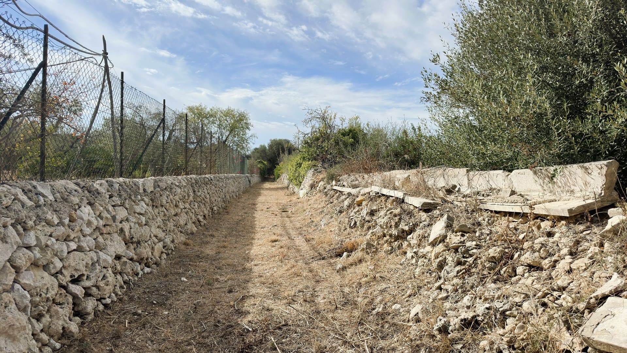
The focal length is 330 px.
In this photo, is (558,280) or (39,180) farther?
(39,180)

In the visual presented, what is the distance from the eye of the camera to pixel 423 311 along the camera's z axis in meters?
3.41

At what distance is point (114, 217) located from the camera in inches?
180

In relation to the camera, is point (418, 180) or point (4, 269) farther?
point (418, 180)

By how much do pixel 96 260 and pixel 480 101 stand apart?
553 centimetres

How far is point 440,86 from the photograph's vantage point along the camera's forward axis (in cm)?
641

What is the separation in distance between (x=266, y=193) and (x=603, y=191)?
1758 centimetres

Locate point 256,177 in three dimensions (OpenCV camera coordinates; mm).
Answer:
(-5925, 152, 34625)

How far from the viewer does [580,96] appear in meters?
4.59

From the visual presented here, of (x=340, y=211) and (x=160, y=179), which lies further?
(x=340, y=211)

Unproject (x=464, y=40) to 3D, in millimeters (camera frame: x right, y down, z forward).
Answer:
(2753, -2474, 6105)

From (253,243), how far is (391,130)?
6.83 m

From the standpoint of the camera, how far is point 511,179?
490cm

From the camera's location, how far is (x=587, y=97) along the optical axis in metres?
4.37

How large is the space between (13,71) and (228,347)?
3.60m

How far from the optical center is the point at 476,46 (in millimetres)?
5879

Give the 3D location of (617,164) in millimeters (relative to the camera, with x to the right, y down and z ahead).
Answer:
(3395, -133, 3738)

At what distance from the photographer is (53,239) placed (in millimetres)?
3297

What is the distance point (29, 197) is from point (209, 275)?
2.73m

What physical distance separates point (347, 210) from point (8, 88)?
6.33m

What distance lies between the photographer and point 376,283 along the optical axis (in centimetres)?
452

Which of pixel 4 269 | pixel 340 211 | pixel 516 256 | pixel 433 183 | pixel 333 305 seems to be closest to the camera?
pixel 4 269

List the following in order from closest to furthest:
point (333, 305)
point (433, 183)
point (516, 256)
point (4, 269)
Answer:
point (4, 269) < point (516, 256) < point (333, 305) < point (433, 183)
